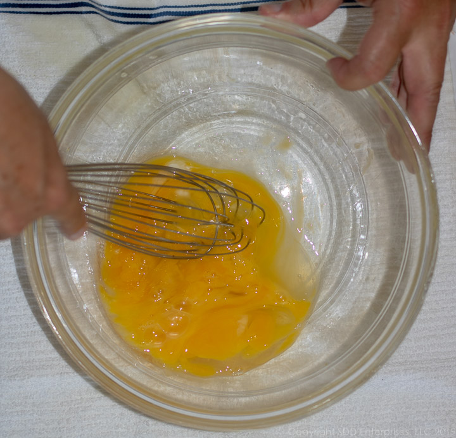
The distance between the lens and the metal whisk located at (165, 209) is 0.406 meters.
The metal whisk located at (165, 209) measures 0.056 meters across.
